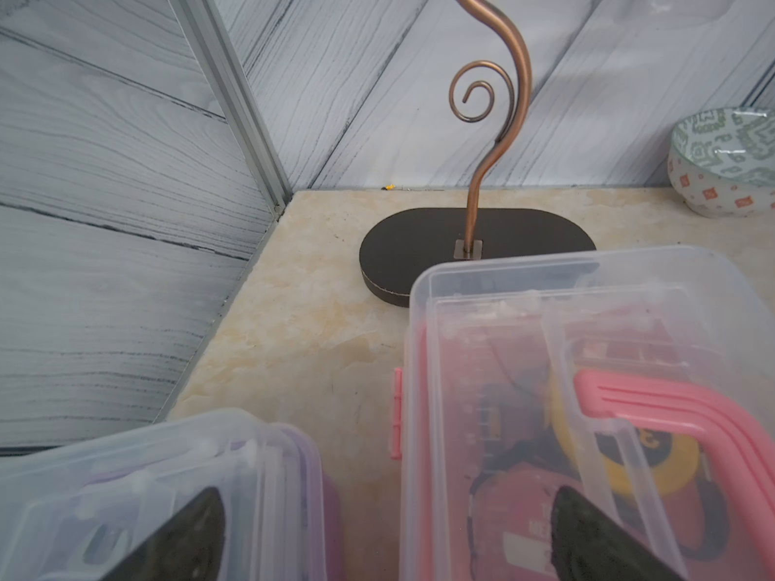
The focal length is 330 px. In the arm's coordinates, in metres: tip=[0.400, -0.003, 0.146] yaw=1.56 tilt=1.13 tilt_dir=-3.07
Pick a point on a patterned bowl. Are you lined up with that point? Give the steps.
Patterned bowl: at (750, 162)
Where the gripper would land, going straight down: (414, 536)
Offset right in the picture ≈ 0.325 m
Offset up in the picture ≈ 0.260 m
Picture right, in the arm's axes = (cos(yaw), sin(yaw)) = (cos(1.56), sin(1.56)) = (0.011, 1.000)
Picture up, in the arm's axes = (-sin(yaw), cos(yaw)) = (-1.000, 0.011)
Move = offset right × picture right + offset up × picture up = 0.325 × (0.011, 1.000) + 0.260 × (-1.000, 0.011) = (-0.256, 0.328) m
New position = tip + move = (0.400, -0.003) + (-0.256, 0.328) = (0.144, 0.325) m
Distance to move = √((-0.256)² + 0.328²) = 0.416 m
Lined up (within 0.02 m)? 0.416 ≥ 0.02, so no
